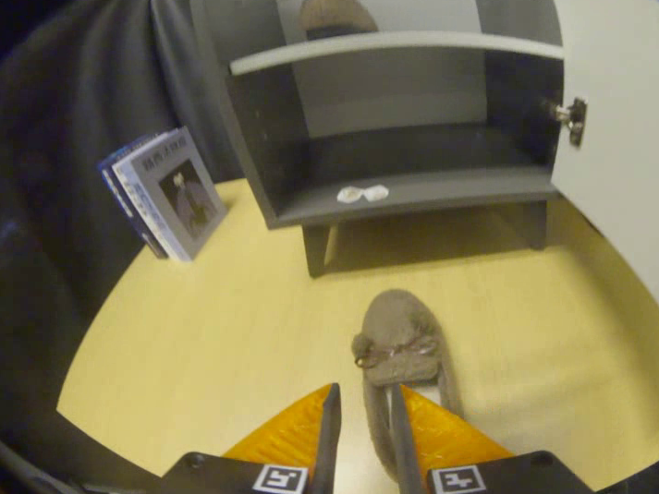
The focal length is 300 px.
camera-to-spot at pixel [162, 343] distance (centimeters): 30
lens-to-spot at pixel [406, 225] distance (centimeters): 35
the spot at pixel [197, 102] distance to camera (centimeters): 71
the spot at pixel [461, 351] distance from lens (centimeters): 21
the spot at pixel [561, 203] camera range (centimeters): 31
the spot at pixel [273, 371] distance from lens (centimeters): 24
